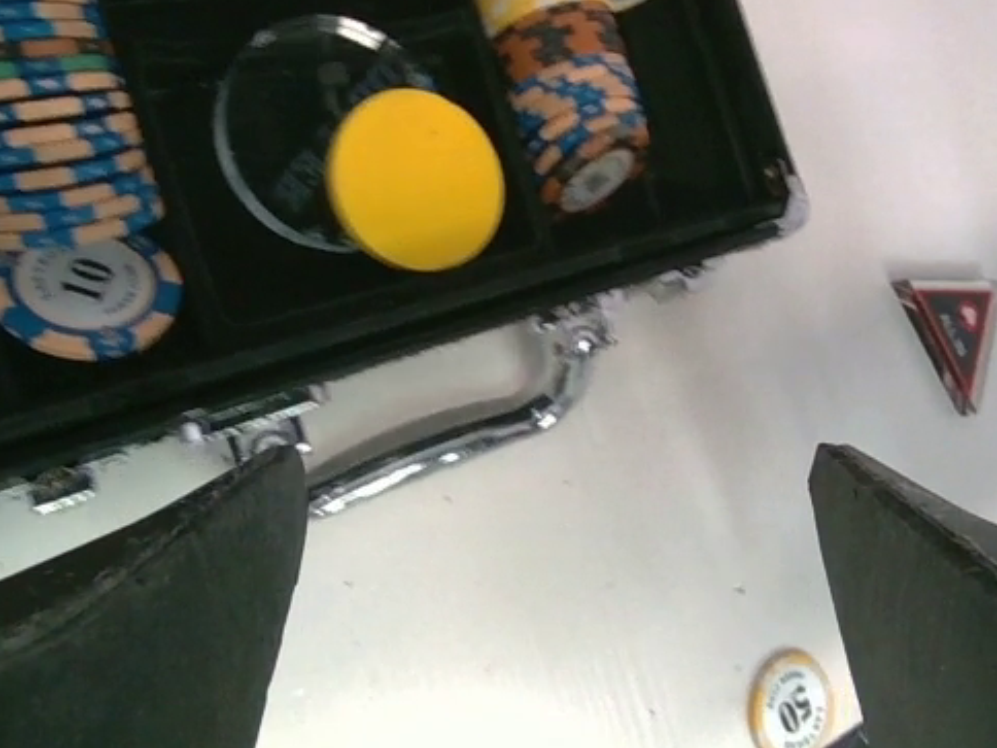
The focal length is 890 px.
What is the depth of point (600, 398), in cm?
29.8
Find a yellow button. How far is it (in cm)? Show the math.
Pixel: (415, 174)
Edge pixels: (415, 89), (415, 268)
Span in pixels = 268 − 89 = 179 px
True span ≈ 5.0 cm
Distance from the camera = focal length × true span ÷ span in pixels = 890 × 5.0 ÷ 179 = 24.9 cm
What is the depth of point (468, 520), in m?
0.268
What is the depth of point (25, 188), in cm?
18.1
